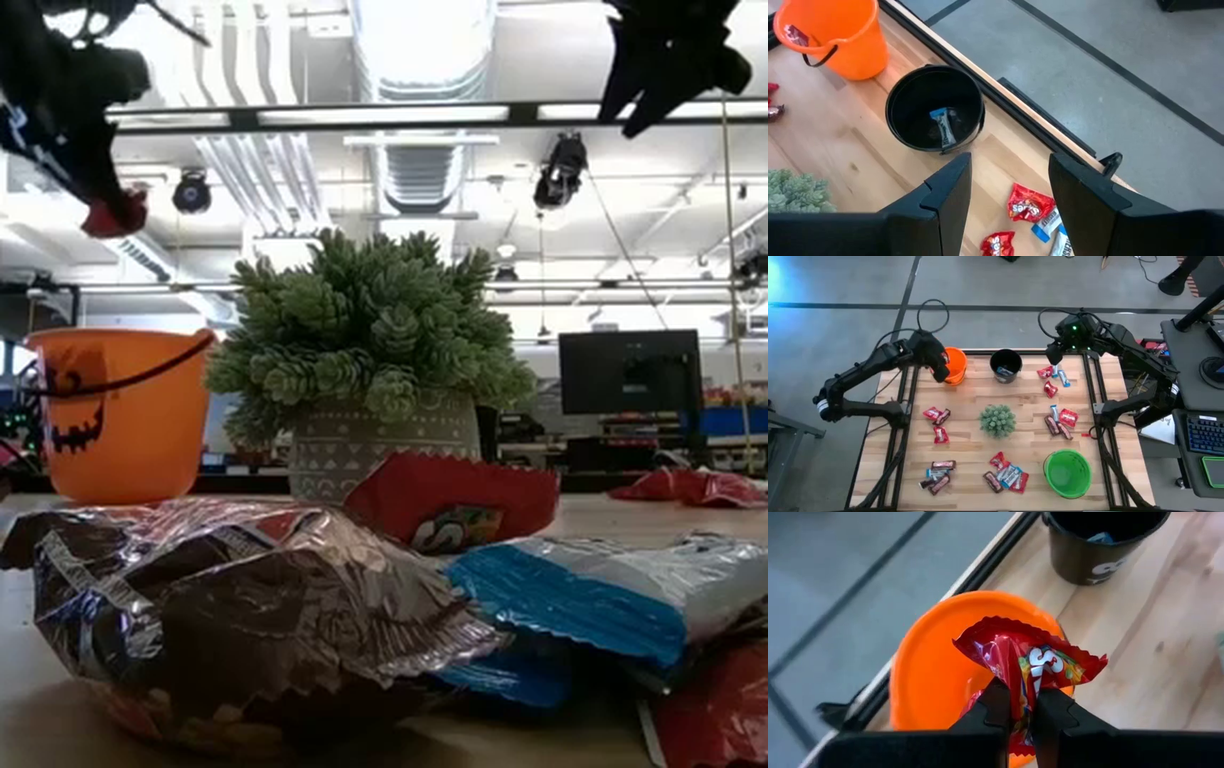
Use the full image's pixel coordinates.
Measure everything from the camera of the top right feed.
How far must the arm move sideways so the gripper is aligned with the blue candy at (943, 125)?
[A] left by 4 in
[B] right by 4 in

A

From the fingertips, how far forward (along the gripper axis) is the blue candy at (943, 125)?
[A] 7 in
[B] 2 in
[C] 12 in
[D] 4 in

C

